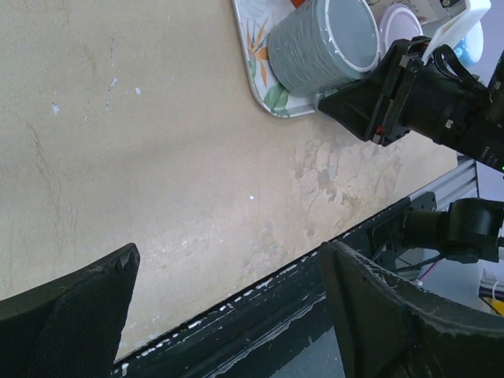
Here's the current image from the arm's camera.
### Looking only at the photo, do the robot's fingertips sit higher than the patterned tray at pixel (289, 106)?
no

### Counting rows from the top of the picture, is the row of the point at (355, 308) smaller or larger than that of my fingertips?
larger

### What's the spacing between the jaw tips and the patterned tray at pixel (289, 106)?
301 millimetres

